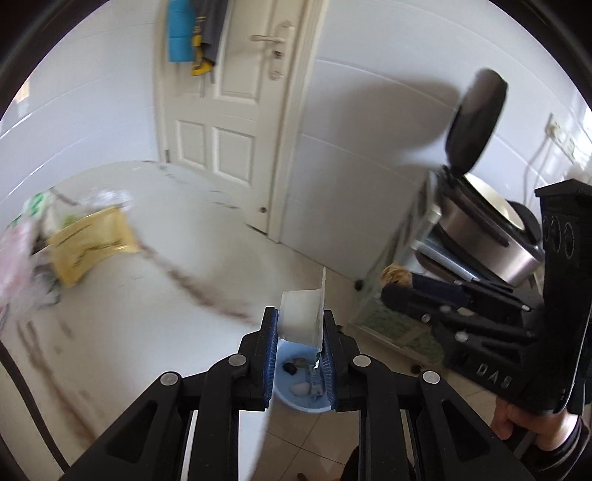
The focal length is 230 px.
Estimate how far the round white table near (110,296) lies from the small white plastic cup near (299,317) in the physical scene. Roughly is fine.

The distance is about 17 cm.

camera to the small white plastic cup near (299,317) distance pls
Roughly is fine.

Around 11 cm.

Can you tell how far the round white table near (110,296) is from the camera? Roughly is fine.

It's about 16 cm away.

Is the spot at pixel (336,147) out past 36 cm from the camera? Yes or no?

yes

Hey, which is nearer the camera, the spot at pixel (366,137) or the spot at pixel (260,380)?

The spot at pixel (260,380), it seems.

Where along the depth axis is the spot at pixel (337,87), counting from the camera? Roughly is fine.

Around 65 cm.

